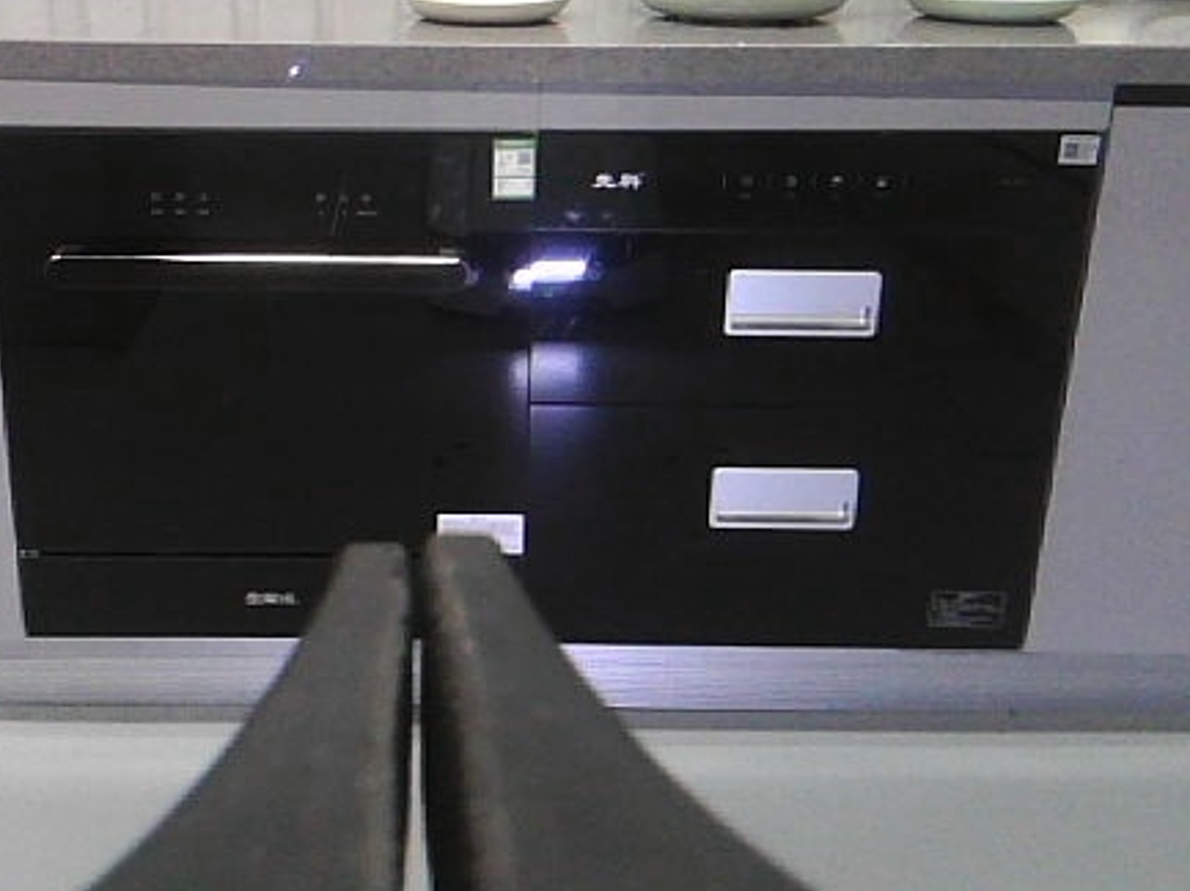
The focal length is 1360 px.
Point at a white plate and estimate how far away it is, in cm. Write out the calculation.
Pixel: (463, 4)
Edges: (410, 4), (564, 4)
Apparent span = 564 - 410 = 154 px
True span ≈ 17.2 cm
Distance from the camera = focal length * true span / apparent span = 1360 * 17.2 / 154 = 151.9 cm
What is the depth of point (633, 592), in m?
1.60
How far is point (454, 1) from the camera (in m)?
1.52
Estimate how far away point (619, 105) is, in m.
1.40
